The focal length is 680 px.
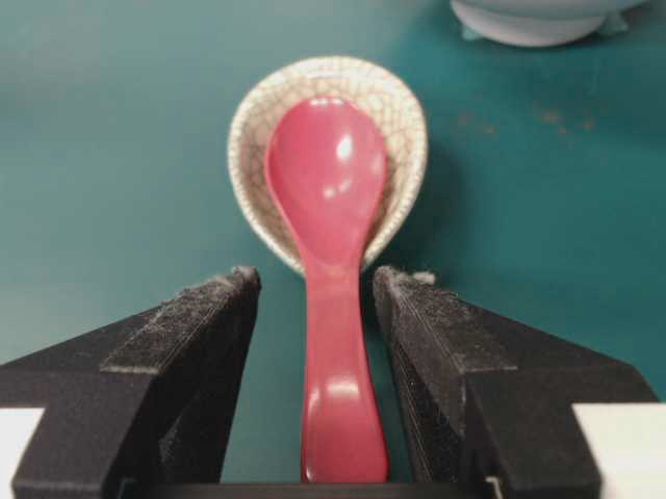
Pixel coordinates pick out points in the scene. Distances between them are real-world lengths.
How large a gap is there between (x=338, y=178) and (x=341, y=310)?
0.157 ft

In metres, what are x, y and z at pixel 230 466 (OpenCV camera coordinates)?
(-0.026, 0.054, 0.177)

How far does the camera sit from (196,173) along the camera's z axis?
241mm

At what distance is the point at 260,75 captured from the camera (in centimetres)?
27.1

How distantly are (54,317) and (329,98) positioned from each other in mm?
112

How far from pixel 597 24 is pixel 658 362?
5.40 inches

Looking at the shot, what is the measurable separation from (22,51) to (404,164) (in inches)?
7.43

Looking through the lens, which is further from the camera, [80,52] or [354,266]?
[80,52]

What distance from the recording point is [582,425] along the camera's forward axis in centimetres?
7.9

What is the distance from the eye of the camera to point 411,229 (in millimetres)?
219

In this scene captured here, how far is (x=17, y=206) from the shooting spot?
0.238 m

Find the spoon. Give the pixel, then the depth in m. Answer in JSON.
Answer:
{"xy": [328, 270], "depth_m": 0.185}

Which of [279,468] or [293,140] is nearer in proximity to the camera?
[279,468]

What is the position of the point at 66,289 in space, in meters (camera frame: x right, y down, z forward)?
(-0.083, 0.010, 0.215)

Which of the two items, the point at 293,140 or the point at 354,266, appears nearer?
the point at 354,266

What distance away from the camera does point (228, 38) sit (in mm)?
287

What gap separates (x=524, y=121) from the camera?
0.244 metres

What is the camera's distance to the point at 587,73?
25.7 centimetres
